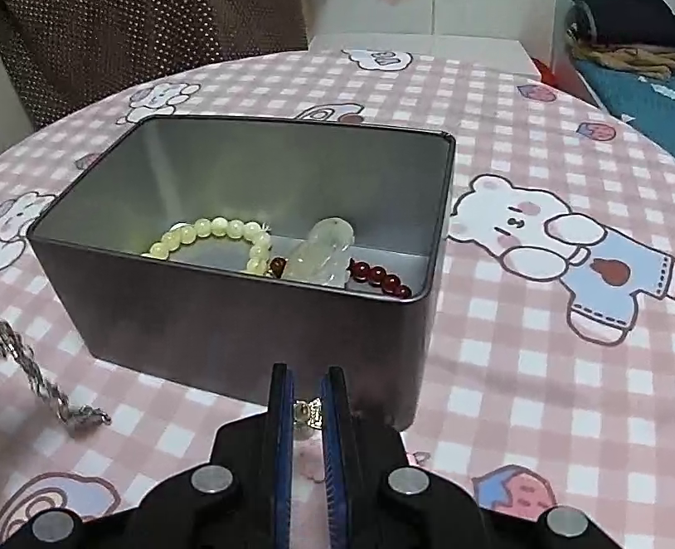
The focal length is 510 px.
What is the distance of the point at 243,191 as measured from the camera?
0.239m

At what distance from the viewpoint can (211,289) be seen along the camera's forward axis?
0.147 meters

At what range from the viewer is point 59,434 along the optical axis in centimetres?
17.5

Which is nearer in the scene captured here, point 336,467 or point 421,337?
point 336,467

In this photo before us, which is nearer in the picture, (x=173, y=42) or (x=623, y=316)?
(x=623, y=316)

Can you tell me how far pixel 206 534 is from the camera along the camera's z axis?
6.9 cm

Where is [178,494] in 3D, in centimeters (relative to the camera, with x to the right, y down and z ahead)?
(-2.5, 3.5, 7.3)

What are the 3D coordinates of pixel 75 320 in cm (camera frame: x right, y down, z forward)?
(-10.5, 1.9, 18.7)

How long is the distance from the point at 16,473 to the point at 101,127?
0.297m

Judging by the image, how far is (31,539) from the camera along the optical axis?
0.059 m

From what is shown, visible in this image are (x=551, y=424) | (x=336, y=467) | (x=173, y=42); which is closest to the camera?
(x=336, y=467)

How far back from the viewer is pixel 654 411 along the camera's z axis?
0.169 m

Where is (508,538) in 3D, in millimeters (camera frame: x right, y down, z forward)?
(29, 43, 73)

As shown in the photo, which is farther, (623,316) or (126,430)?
(623,316)

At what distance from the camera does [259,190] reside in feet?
0.777

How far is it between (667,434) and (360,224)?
163 millimetres

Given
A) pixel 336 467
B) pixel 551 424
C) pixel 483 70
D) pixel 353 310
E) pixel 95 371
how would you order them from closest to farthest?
pixel 336 467, pixel 353 310, pixel 551 424, pixel 95 371, pixel 483 70

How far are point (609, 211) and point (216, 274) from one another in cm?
22.7

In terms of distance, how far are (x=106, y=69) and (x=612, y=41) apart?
1.170m

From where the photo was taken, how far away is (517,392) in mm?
184

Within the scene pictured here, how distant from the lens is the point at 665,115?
926mm

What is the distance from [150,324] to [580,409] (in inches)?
6.36

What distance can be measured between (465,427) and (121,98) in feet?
1.316
